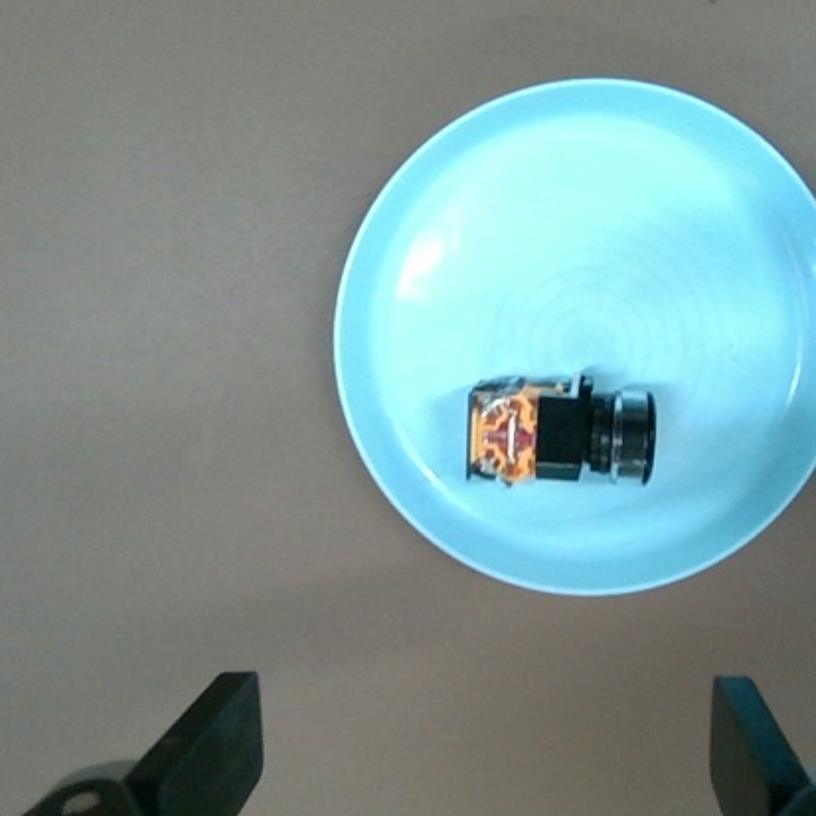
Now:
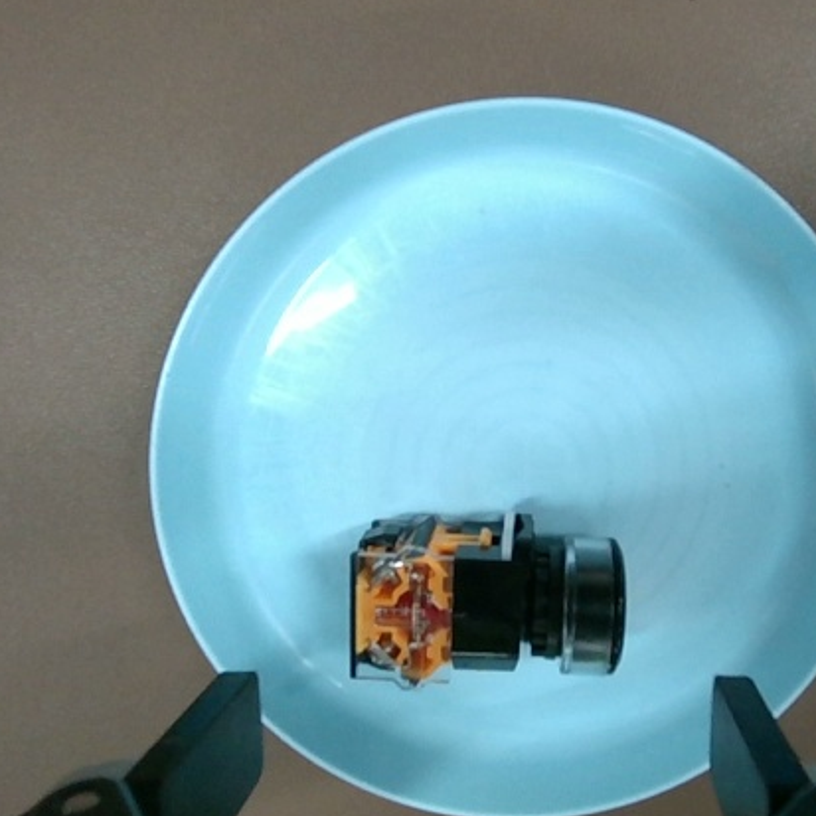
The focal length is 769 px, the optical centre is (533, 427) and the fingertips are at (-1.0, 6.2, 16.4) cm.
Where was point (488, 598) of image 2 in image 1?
[560, 425]
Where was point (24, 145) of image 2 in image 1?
[248, 116]
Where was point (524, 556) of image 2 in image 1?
[586, 396]
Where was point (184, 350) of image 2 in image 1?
[359, 256]
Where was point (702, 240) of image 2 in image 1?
[719, 180]
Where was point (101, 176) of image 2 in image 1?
[299, 137]
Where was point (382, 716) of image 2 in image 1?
[486, 513]
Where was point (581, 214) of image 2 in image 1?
[632, 161]
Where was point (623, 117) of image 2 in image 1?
[662, 91]
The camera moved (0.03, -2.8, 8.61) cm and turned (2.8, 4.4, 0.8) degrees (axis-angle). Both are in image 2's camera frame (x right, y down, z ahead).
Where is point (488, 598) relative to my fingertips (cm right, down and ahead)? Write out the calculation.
In image 1: (560, 425)
Lens distortion: small
Corrected for the turn = (560, 425) rotated by (-2.8, -4.4, -0.8) degrees = (501, 463)
Parallax in y = 463 - 598 = -135 px
Pixels from centre = 463 - 427 = 36 px
Depth = (focal length × move down - pixels from centre × move ahead) / parallax = (769 × (-2.8) - 36 × 8.61) / (-135) = (-2153.2 - 309.96) / (-135) = -2463.16 / (-135) = 18.2 cm
Right of the camera = (x - centre x) × depth / focal length = (488 - 533) × 18.2 / 769 = -1.1 cm
Down from the camera = (y - centre y) × depth / focal length = (598 - 427) × 18.2 / 769 = 4.0 cm
From the fingertips = (right, down, depth) - fingertips = (-1.1, 4.0, 18.2) - (-1.0, 6.2, 16.4) = (-0.1, -2.2, 1.8) cm
If I closed now, would that point be between the fingertips? no
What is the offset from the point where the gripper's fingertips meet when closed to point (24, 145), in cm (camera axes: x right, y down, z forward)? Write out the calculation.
In image 1: (248, 116)
Lens distortion: small
Corrected for the turn = (248, 116) rotated by (-2.8, -4.4, -0.8) degrees = (181, 154)
Parallax in x = 181 - 24 = 157 px
Pixels from centre = 181 - 533 = -352 px
Depth = (focal length × move right - pixels from centre × move ahead) / parallax = (769 × 0.03 - (-352) × 8.61) / 157 = (23.07 - (-3030.72)) / 157 = 3053.79 / 157 = 19.5 cm
Right of the camera ≈ -13.1 cm
Down from the camera ≈ -7.2 cm
From the fingertips = (right, down, depth) - fingertips = (-13.1, -7.2, 19.5) - (-1.0, 6.2, 16.4) = (-12.1, -13.4, 3.1) cm
If I closed now, would that point be between the fingertips? no
